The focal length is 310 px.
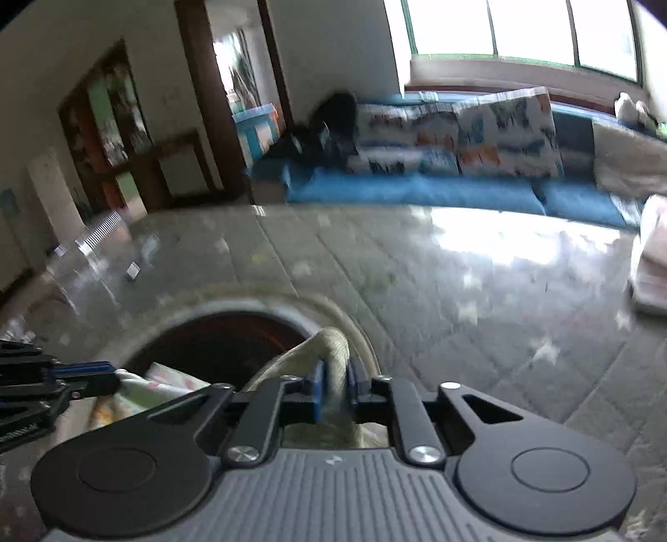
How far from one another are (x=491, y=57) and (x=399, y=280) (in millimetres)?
2464

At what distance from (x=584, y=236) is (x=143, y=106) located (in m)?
3.449

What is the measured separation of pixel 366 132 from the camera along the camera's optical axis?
160.6cm

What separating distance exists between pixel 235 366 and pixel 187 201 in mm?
3069

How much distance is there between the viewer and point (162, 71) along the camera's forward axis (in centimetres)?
197.7

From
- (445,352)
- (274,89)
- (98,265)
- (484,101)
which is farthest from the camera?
(274,89)

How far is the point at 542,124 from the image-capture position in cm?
117.5

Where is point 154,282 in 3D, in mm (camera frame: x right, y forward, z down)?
(-254, 388, -9)

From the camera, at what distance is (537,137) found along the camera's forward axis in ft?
3.983

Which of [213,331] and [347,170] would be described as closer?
[213,331]

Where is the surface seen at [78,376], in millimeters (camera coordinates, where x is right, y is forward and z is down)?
(-174, 152, 60)

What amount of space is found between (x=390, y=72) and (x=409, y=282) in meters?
1.837

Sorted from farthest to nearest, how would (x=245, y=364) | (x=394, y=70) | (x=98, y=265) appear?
1. (x=394, y=70)
2. (x=98, y=265)
3. (x=245, y=364)

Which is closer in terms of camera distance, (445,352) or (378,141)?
(445,352)

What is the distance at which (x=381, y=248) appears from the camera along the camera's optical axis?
0.346m

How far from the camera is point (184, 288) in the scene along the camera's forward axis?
359 millimetres

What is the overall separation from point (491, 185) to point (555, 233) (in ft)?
3.592

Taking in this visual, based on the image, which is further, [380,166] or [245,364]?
[380,166]

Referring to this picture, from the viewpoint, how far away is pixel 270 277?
0.341 meters

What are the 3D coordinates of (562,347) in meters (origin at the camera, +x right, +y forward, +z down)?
(0.181, 0.192, 0.046)

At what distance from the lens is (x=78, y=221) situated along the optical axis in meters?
3.022

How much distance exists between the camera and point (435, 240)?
1.113 ft

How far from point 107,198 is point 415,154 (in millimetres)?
3753
